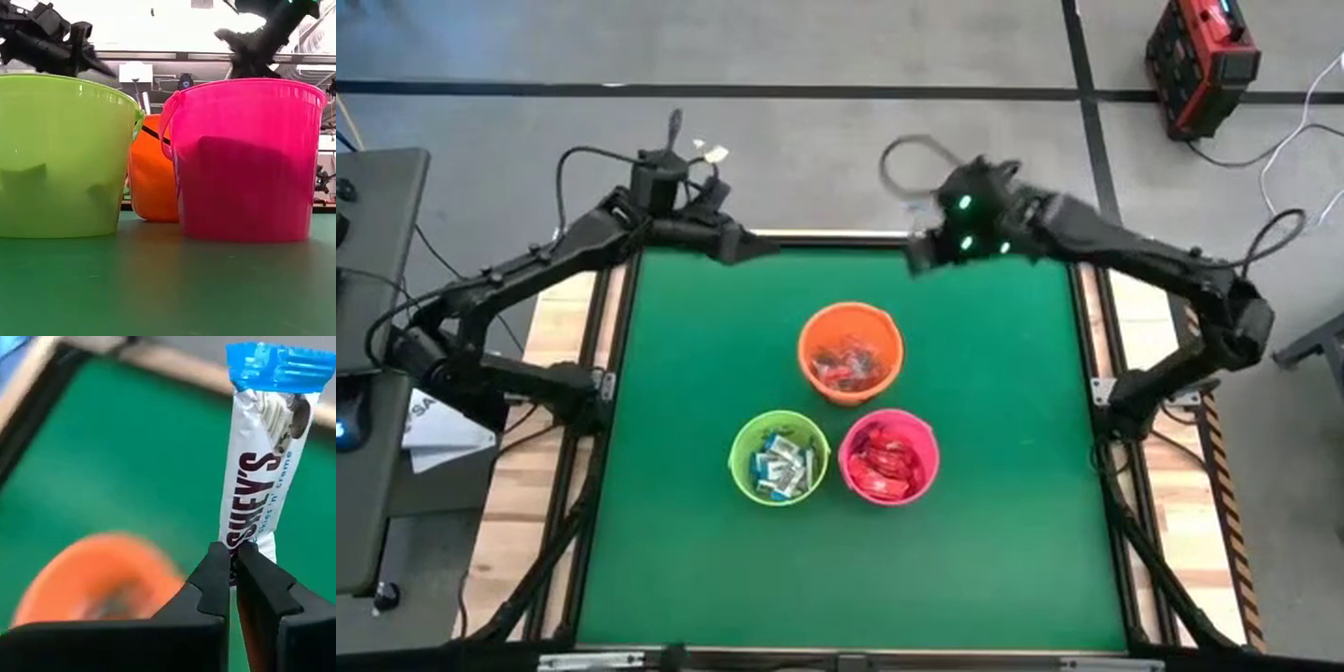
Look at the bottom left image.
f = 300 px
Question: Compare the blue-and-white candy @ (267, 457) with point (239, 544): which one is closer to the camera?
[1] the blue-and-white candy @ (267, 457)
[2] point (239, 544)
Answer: 1

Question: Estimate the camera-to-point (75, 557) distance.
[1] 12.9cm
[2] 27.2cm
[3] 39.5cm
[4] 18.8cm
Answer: 2

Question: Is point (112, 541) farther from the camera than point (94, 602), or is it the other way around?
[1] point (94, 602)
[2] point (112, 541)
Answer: 1

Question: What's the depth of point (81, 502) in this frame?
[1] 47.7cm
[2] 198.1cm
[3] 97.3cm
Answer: 1

